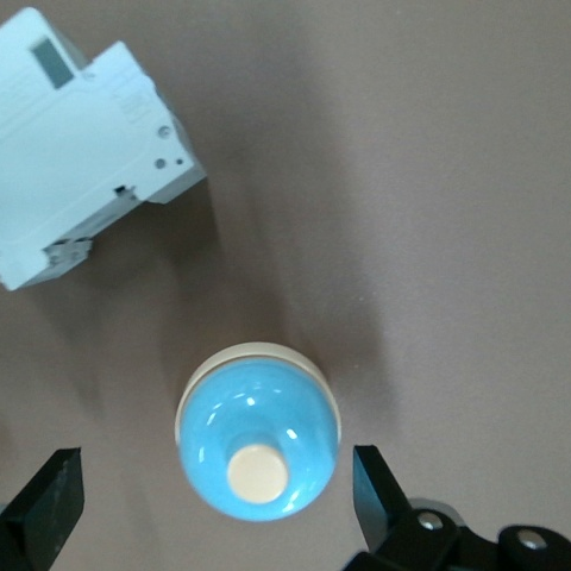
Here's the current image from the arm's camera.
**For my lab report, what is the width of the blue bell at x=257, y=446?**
about 59mm

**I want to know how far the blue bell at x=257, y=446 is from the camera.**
about 149mm

